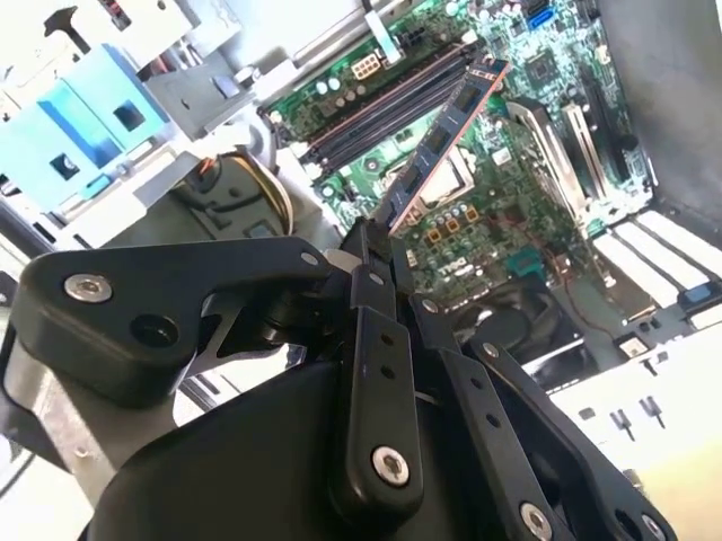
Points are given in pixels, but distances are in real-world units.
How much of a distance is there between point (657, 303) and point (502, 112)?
0.591 feet

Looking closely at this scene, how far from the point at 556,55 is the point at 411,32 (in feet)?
0.363

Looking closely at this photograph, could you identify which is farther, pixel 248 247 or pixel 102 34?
pixel 102 34

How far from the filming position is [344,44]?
0.333 metres

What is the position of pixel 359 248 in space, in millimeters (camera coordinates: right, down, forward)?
(0, -7, 145)

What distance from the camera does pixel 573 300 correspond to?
352mm

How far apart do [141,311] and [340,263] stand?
68 millimetres

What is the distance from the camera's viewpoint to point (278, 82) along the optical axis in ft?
1.121

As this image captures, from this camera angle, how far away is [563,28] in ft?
1.053

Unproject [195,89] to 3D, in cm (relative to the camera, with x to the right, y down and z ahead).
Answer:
(-9.3, -10.2, 25.2)

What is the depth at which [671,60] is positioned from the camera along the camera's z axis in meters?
0.272

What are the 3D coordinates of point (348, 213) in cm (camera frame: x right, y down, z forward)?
(-1.0, -4.9, 38.8)

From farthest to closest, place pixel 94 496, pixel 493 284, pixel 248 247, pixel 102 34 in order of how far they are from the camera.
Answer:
pixel 493 284 > pixel 102 34 > pixel 248 247 > pixel 94 496

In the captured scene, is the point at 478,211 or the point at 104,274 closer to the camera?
the point at 104,274

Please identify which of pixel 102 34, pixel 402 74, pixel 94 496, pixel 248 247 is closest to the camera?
pixel 94 496

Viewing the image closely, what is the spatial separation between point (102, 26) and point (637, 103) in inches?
13.86

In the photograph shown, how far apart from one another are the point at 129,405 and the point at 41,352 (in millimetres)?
15

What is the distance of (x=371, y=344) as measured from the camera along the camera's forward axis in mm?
88

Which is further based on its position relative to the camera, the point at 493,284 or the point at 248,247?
the point at 493,284

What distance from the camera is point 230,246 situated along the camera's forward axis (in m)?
0.099

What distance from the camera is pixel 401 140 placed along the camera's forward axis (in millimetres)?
358

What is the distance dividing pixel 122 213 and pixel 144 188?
0.061 ft

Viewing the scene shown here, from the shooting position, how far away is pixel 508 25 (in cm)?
32.0
